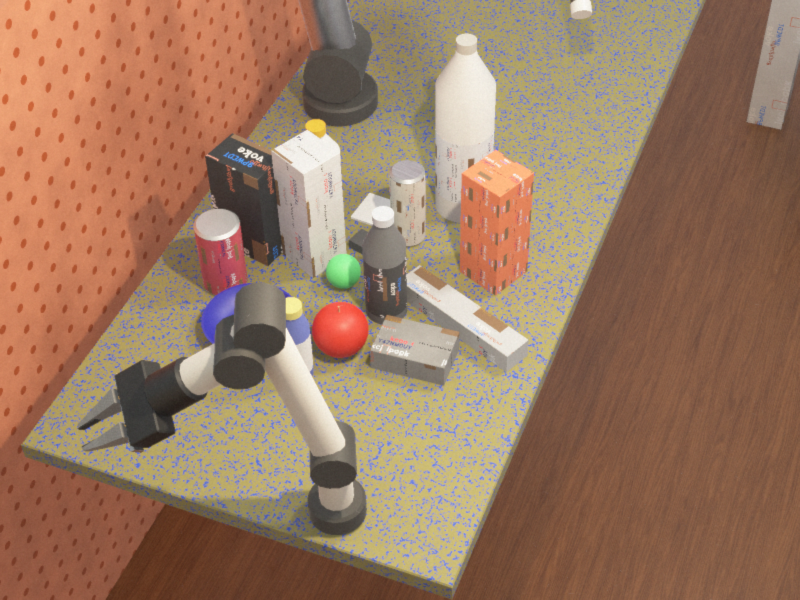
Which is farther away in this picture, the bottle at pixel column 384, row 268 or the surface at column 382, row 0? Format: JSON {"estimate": "surface at column 382, row 0"}
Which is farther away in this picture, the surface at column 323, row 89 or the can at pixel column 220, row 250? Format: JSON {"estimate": "surface at column 323, row 89"}
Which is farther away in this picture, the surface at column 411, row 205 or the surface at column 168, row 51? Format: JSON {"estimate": "surface at column 168, row 51"}
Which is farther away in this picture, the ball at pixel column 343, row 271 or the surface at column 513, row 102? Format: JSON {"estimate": "surface at column 513, row 102"}
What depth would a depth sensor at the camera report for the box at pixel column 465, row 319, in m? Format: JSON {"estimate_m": 1.93}
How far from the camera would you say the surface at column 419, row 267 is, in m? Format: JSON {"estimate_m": 2.00}
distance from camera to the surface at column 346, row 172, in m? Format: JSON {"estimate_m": 2.20}
